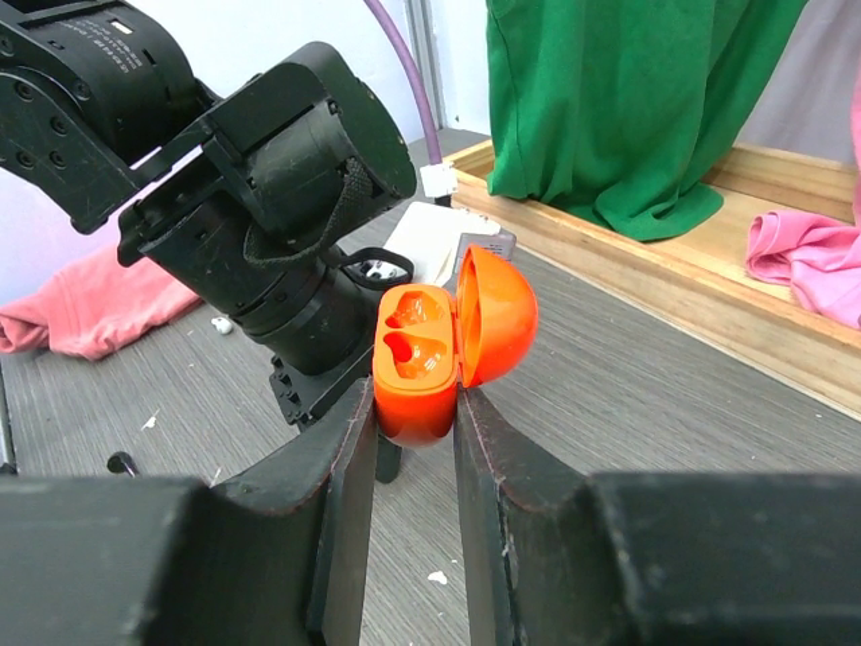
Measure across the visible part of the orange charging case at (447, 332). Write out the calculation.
Real size ≈ 4.7 cm
Opposite edges: (375, 405), (513, 267)
Size in pixels = √((513 − 375)² + (405 − 267)²) = 195 px
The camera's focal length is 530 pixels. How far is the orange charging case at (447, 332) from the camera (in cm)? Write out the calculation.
Depth = focal length × real size ÷ size in pixels = 530 × 4.7 ÷ 195 = 12.8 cm
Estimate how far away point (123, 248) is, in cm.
23.6
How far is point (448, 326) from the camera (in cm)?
13.6
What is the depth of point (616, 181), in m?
0.536
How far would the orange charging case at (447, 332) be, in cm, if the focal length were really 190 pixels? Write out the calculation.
Depth = focal length × real size ÷ size in pixels = 190 × 4.7 ÷ 195 = 4.6 cm
